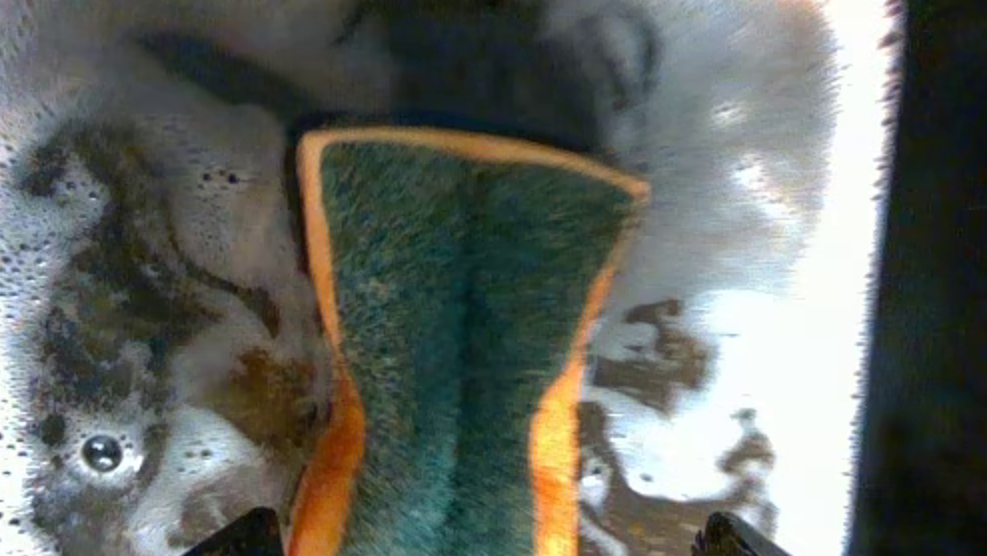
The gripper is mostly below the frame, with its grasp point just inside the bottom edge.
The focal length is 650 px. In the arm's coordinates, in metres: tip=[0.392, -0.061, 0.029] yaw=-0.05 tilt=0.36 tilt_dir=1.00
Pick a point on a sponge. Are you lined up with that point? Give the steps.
Sponge: pixel (466, 225)
Spot straight below the gripper: (475, 517)
Gap right in the image ~ -0.001 m
Gap up in the image ~ 0.046 m
Image right, in the arm's axes = (cos(yaw), sin(yaw)) = (cos(-0.05), sin(-0.05)) = (0.999, -0.050)
Image up, in the arm's axes = (-sin(yaw), cos(yaw)) = (0.050, 0.999)
Move = gap right * image right + gap up * image up = -0.001 * (0.999, -0.050) + 0.046 * (0.050, 0.999) = (0.001, 0.046) m
New position = tip + move = (0.392, -0.061) + (0.001, 0.046) = (0.393, -0.015) m
Distance to move = sqrt(0.001**2 + 0.046**2) = 0.046 m
Lined up (within 0.02 m)? 0.046 >= 0.02, so no
